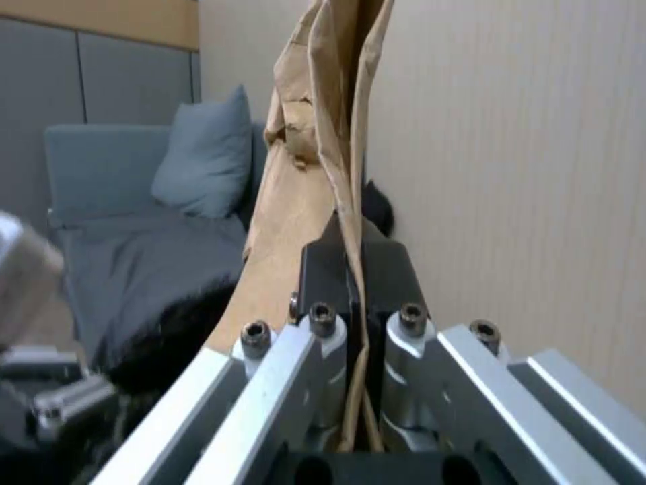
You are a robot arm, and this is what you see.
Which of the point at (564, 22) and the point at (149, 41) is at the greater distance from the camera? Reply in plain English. My answer is the point at (149, 41).
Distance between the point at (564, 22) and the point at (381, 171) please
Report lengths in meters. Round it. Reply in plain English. Best guess: 0.5 meters.
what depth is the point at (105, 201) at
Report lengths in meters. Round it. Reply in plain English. Maybe 1.5 meters.
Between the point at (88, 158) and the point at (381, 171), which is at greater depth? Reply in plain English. The point at (88, 158) is the farther one.
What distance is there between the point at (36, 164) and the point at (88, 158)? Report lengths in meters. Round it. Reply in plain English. Looks like 0.2 meters.
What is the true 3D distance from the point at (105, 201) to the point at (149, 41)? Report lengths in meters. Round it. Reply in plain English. Looks like 0.6 meters.
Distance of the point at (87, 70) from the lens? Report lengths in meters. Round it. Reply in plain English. It's 1.4 meters away.
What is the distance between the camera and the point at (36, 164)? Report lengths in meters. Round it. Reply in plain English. It's roughly 1.4 meters from the lens.
